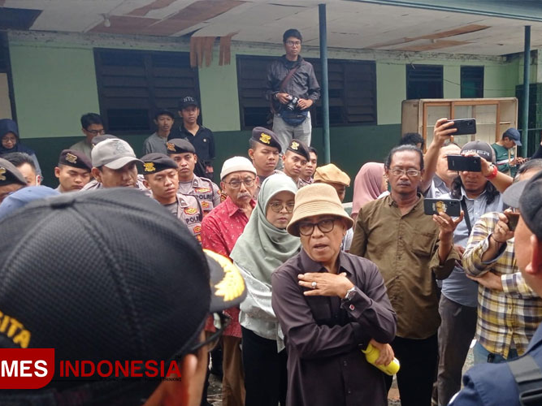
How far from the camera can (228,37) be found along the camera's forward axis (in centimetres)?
675

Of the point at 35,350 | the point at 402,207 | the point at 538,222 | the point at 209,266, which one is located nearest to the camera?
the point at 35,350

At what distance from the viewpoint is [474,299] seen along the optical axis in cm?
274

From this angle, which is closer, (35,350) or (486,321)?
(35,350)

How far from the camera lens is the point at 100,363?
2.17ft

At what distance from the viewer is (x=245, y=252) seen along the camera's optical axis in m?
2.65

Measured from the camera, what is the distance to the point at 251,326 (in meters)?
2.54

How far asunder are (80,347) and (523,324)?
220cm

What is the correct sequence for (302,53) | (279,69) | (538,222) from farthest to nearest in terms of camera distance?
(302,53) > (279,69) > (538,222)

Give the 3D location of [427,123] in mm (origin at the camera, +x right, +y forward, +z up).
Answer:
(3238, 9145, 1663)

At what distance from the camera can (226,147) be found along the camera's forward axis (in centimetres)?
724

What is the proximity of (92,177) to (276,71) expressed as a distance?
3030 millimetres

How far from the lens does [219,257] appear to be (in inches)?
44.2

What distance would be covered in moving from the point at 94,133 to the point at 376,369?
479cm

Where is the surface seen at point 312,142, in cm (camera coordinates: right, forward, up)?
(77, 817, 113)

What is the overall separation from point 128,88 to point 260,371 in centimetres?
517

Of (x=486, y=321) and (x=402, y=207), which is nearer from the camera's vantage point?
(x=486, y=321)

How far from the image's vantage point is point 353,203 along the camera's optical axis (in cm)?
416

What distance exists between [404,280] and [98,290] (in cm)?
220

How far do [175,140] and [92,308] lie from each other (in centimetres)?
374

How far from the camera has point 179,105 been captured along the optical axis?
633cm

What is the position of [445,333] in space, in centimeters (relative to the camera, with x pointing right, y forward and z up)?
(112, 284, -84)

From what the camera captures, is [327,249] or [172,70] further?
[172,70]
